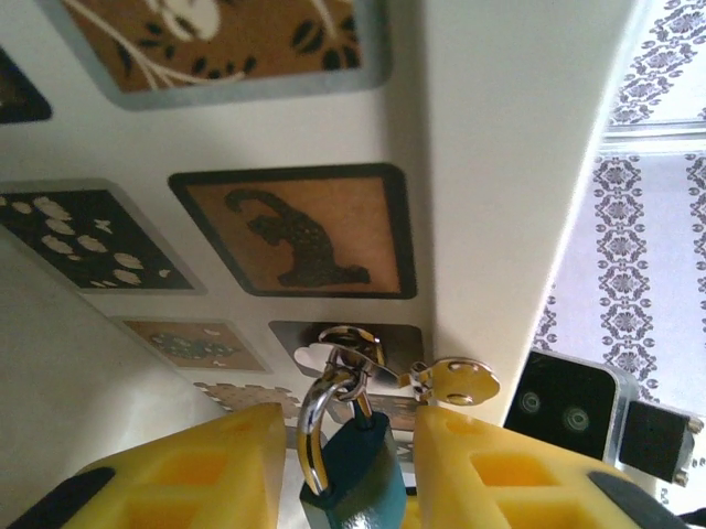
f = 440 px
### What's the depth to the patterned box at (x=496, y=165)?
Depth: 43 mm.

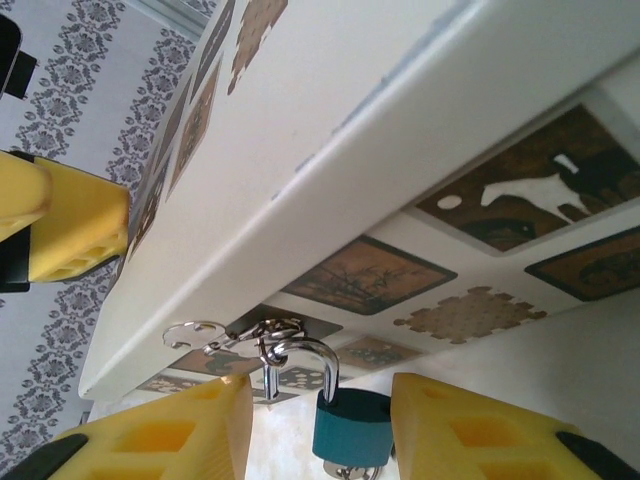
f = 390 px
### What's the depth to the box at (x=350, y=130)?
Depth: 49 mm.

